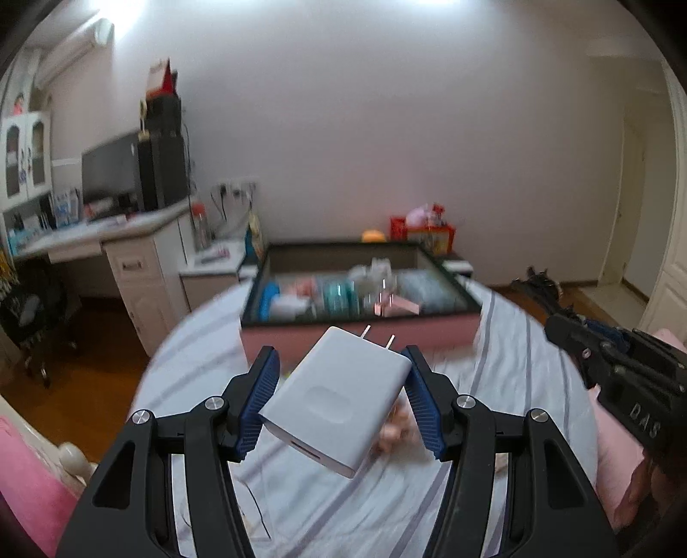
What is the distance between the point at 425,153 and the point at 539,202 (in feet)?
3.414

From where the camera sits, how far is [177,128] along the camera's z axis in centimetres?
98.8

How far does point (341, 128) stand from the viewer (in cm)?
120.5

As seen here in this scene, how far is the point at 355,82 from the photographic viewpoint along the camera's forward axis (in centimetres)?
108.6

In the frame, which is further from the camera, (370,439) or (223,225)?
(223,225)

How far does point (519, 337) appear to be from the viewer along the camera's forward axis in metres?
0.300

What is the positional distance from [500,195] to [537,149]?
52.8 cm

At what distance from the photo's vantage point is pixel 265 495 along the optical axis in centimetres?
14.3

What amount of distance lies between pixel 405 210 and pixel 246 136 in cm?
97.1

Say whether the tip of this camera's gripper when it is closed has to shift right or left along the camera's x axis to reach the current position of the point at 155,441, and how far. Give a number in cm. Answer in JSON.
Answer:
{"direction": "left", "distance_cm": 5.4}

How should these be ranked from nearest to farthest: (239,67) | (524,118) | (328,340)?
(328,340) → (239,67) → (524,118)

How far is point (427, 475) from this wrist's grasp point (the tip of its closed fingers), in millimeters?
140

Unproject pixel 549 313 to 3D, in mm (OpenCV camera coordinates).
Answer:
(132, 19, 124)

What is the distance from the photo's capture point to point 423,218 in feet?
4.304

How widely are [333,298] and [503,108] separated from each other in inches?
69.90

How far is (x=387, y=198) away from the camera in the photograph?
1405mm

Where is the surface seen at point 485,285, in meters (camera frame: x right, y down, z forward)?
(1.110, 0.023, 1.759)

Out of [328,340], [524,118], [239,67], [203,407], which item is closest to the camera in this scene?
[203,407]

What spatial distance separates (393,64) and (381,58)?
0.074 m

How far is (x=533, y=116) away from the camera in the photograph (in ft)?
3.868

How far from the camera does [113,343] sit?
1173 mm

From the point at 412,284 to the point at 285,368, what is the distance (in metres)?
0.210

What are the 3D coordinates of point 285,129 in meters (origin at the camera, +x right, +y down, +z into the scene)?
(-0.264, -0.786, 1.178)

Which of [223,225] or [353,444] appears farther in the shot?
[223,225]

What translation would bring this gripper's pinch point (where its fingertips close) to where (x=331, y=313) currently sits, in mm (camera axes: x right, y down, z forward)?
(-6, 2, 185)

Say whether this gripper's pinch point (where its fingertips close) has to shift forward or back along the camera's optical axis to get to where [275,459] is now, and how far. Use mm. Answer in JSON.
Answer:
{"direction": "forward", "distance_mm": 43}

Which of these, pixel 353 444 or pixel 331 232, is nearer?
pixel 353 444
